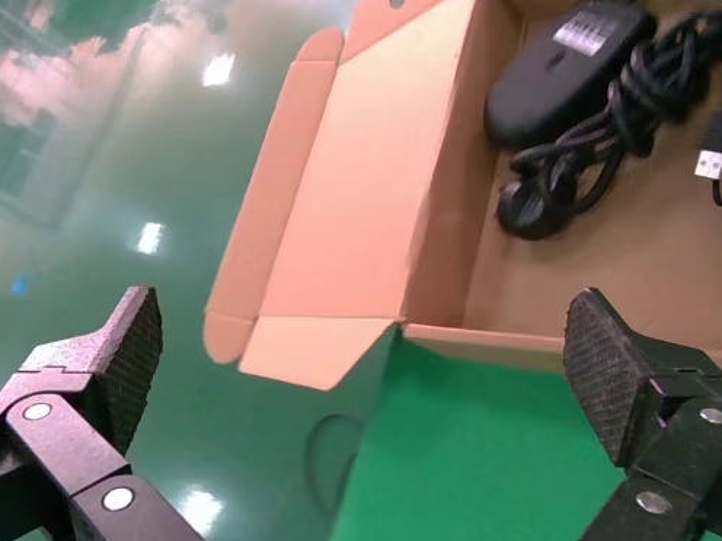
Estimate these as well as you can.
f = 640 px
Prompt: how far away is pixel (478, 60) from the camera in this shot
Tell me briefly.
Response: Roughly 39.2 cm from the viewpoint.

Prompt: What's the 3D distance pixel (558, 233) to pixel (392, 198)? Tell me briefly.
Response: 10.3 cm

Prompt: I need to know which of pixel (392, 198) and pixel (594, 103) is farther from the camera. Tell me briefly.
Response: Pixel (392, 198).

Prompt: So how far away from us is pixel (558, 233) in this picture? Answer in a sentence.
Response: It's roughly 35.4 cm from the lens.

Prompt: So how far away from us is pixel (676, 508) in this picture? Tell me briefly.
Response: Close to 8.4 cm.

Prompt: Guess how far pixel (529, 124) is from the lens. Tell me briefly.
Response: About 35.4 cm from the camera.

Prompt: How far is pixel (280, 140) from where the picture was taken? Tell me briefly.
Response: Close to 52.4 cm.

